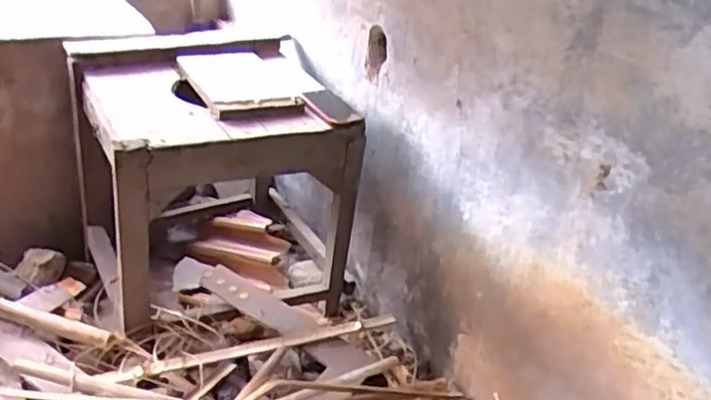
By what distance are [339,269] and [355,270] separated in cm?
7.6

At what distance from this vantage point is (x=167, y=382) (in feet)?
3.73

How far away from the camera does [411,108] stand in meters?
1.17

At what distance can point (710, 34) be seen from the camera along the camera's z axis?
25.92 inches

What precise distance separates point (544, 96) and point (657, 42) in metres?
0.19

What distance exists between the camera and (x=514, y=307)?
102.5 cm

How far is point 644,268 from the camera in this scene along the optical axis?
0.79 metres

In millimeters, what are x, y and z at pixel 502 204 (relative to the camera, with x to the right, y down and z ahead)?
(219, 7, 989)

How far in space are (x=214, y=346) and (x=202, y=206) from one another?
56.9 centimetres

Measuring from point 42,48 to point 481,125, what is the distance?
0.89m

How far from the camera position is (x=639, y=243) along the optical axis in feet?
2.60

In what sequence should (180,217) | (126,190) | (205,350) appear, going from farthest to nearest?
(180,217) → (205,350) → (126,190)

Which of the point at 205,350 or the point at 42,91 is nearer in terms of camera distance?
the point at 205,350

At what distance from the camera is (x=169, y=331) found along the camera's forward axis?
3.965 feet

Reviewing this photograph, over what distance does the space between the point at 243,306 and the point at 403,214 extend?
0.36 meters

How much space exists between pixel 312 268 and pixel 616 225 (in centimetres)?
80.0

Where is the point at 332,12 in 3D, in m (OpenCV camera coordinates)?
(-0.049, -0.394, 1.393)

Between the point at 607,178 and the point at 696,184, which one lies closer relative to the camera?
the point at 696,184

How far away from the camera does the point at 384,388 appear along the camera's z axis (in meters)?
1.10

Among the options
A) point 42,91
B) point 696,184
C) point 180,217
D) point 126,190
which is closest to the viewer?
point 696,184

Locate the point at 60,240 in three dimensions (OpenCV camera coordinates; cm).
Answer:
(-64.0, 8.7, 143.7)

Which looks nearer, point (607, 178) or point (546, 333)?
point (607, 178)

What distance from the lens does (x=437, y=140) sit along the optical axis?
112.5 cm
